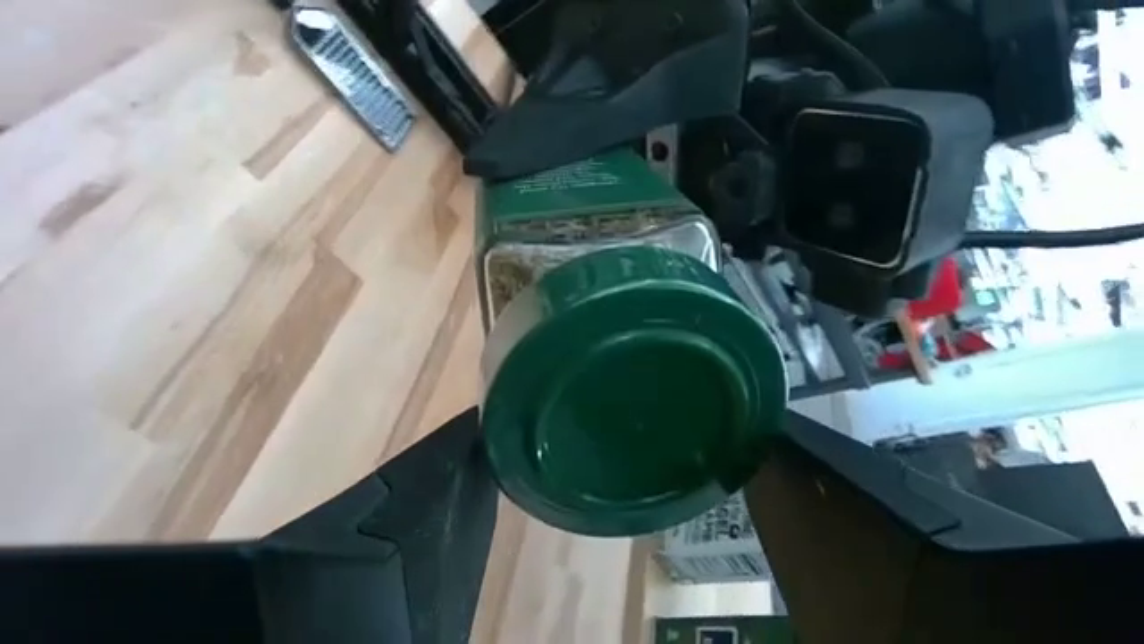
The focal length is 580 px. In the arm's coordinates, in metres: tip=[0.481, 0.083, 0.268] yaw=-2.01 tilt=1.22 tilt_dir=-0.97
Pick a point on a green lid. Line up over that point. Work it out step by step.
Green lid: pixel (633, 408)
Going straight down, the gripper lands at: (64, 575)
Error right in the image ≈ -0.020 m, after correcting for the viewing angle (in raw pixels, the point is right of the landing spot)
Error up in the image ≈ -0.009 m, after correcting for the viewing angle (in raw pixels, the point is above the landing spot)
Image right, in the arm's axes = (cos(yaw), sin(yaw)) = (cos(-2.01), sin(-2.01)) = (-0.425, -0.905)
Image up, in the arm's axes = (-sin(yaw), cos(yaw)) = (0.905, -0.425)
Move = error right * image right + error up * image up = -0.020 * (-0.425, -0.905) + (-0.009) * (0.905, -0.425) = (0.000, 0.022) m
Target = tip + move = (0.481, 0.083) + (0.000, 0.022) = (0.481, 0.105) m
Distance to move = sqrt(0.000^2 + 0.022^2) = 0.022 m
Already lined up (within 0.02 m)? 0.022 >= 0.02, so no
